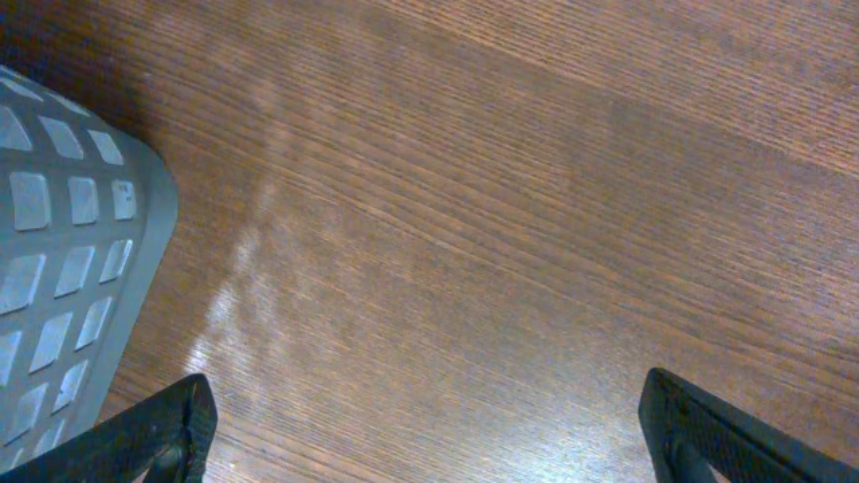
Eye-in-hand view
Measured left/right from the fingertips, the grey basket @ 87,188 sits 14.0 cm to the left.
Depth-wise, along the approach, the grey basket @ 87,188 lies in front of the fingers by 9.8 cm.
